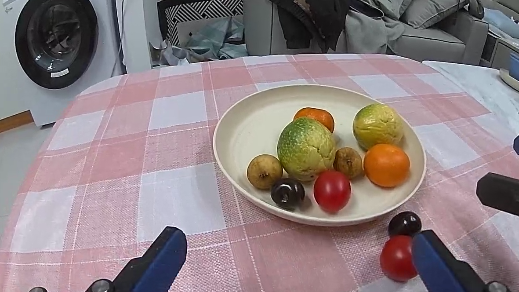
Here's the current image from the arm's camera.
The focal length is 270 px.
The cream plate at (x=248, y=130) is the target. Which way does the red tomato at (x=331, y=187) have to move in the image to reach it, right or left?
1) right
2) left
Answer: 2)
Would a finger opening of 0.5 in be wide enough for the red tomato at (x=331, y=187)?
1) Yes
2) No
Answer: 2)
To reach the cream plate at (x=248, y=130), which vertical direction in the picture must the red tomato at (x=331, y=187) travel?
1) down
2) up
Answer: 2)
